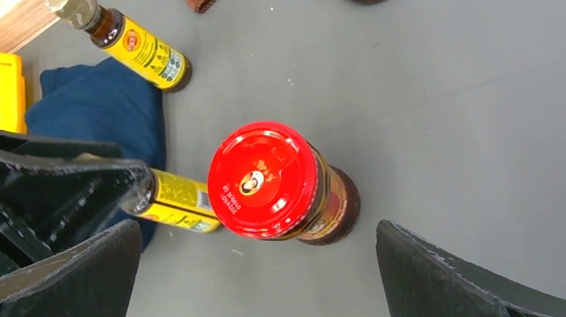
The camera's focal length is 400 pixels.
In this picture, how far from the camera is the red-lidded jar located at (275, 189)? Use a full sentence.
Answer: The distance from the camera to the red-lidded jar located at (275, 189) is 21.3 cm.
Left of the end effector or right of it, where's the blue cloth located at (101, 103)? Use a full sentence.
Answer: The blue cloth located at (101, 103) lies to the gripper's left.
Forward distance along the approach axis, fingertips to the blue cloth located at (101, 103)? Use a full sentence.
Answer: In the pointing direction, the distance still to close between the jaws and the blue cloth located at (101, 103) is 26.3 cm.
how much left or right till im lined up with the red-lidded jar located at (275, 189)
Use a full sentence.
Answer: Seen from the wrist camera, the red-lidded jar located at (275, 189) is offset from the fingertips by 0.8 cm to the right.
